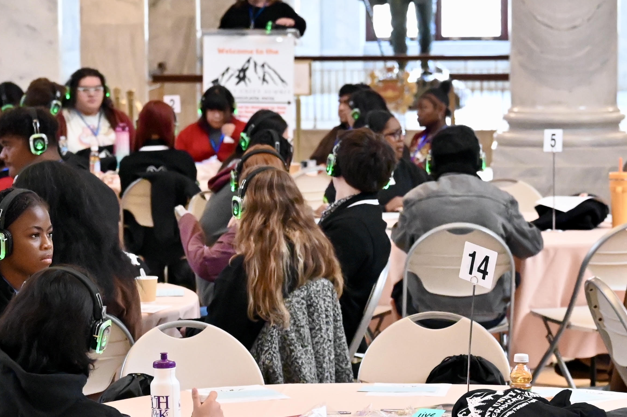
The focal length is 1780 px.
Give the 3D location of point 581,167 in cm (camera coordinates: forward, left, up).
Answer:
(1147, -171, 26)

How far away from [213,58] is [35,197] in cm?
773

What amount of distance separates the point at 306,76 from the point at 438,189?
6.83 m

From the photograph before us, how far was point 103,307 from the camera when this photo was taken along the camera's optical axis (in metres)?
4.07

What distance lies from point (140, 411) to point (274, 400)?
424 mm

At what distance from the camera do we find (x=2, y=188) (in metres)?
7.33

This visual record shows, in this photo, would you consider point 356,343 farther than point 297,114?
No

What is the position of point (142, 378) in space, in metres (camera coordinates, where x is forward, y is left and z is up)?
(5.26, 0.51, -0.51)

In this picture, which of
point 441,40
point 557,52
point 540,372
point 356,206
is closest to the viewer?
point 356,206

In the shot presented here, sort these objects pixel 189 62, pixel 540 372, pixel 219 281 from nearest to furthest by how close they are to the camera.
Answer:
pixel 219 281 < pixel 540 372 < pixel 189 62

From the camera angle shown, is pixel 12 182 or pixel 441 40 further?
pixel 441 40

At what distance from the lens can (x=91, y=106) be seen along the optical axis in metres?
11.4

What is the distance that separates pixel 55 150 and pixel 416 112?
252 inches

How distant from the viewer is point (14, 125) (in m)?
7.29

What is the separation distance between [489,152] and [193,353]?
1323 cm

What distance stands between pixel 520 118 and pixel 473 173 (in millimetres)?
3799

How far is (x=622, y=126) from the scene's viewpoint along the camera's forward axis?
71.2ft

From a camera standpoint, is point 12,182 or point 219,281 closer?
point 219,281

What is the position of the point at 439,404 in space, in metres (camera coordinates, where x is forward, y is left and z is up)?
(4.77, -0.34, -0.52)

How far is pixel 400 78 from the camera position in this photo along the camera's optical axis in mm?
19864

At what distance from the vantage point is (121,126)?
11.6 meters

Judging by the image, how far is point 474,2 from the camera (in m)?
30.5

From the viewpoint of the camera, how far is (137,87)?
1720 cm
